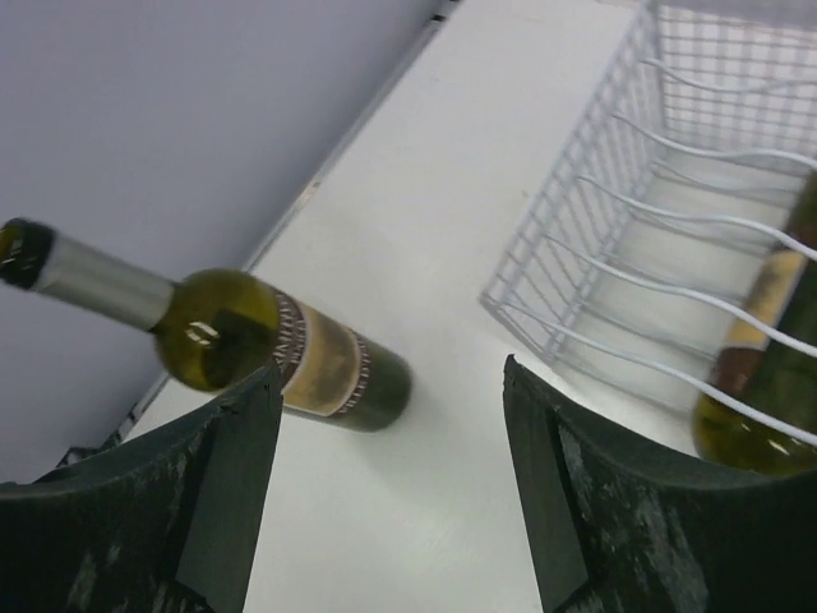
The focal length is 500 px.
To center the gripper on the label near (324, 363), go left or right? Return JSON.

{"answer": "left"}

Looking at this frame, how far are the fingertips from the wine rack near (628, 267) in m? Return JSON.

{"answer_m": 0.285}

Which way is the wine bottle near (217, 325) from the fingertips, left or right, and how far in m? Return JSON. Count right as positive.

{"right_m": -0.093}

I'd like the distance from the camera to the wine bottle near (217, 325). I need it in m. Return JSON.

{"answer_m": 0.257}

Along the approach vector, what's the offset from the TCP to the label near (324, 363) in m? Return JSON.

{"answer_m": 0.096}

